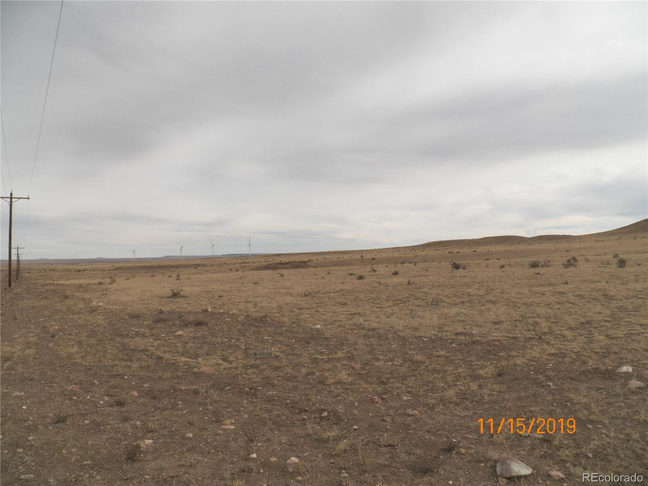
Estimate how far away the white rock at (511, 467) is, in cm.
385.0
